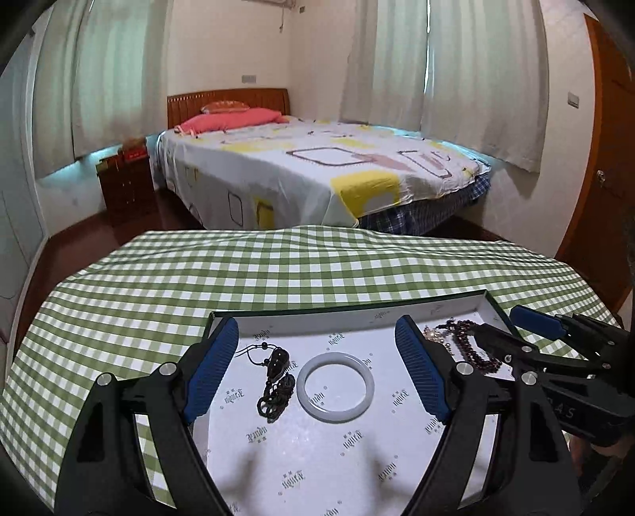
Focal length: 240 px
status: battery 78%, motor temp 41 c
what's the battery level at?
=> the battery is at 78%.
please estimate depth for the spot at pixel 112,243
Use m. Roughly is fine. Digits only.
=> 1.3
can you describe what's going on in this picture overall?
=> it's a bedroom seen from behind a black gripper with blue pads, with a green and white checked cloth in front. on the cloth is a shallow white box with a dark rim, holding a pale ring and some dark beaded strings. behind it there's a bed with a patterned sheet and a pink-red pillow, plus light curtains and a wooden door.
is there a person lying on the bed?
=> no, nobody is lying on the bed.
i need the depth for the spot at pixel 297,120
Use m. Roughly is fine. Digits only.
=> 2.2
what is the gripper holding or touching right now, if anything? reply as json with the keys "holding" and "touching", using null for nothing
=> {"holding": null, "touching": null}
